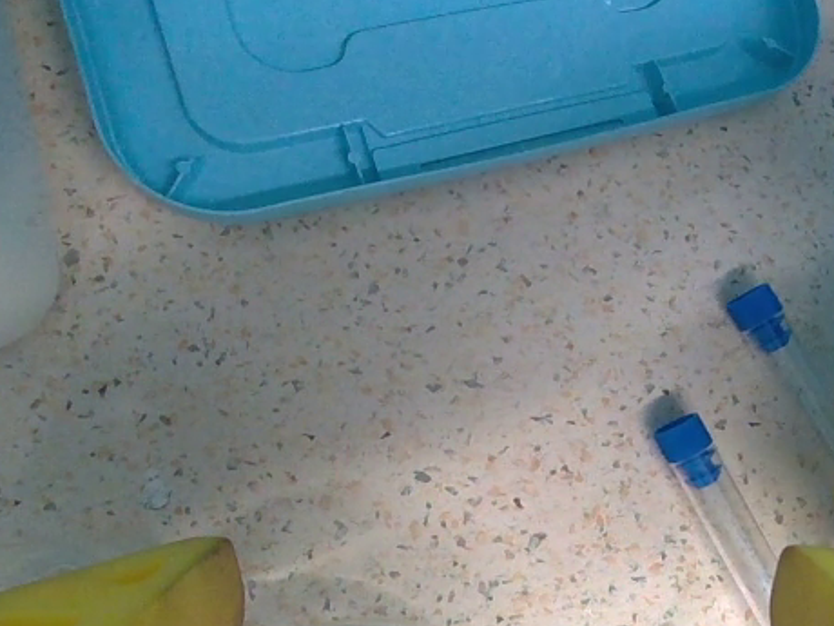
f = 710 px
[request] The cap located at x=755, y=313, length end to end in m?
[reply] Approximately 0.022 m.
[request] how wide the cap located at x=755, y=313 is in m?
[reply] Approximately 0.015 m.
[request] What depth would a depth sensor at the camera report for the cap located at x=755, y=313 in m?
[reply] Approximately 0.233 m.
